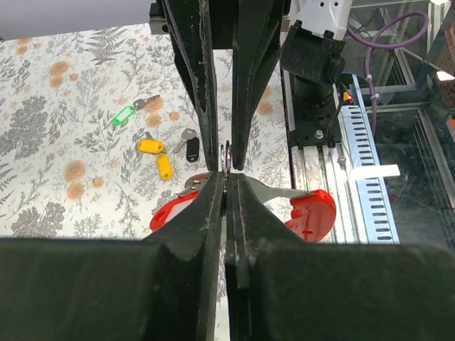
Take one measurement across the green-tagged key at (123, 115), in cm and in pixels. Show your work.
True size ≈ 4.8 cm
Opposite edges: (114, 124), (133, 106)
Apparent size = √((133 − 114)² + (124 − 106)²) = 26 px
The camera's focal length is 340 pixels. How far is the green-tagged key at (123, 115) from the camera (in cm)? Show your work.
Depth = focal length × true size / apparent size = 340 × 4.8 / 26 = 62.8 cm
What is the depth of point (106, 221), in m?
0.519
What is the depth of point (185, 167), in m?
0.551
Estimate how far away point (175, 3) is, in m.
0.132
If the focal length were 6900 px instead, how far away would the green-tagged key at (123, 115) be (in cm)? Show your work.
Depth = focal length × true size / apparent size = 6900 × 4.8 / 26 = 1273.8 cm
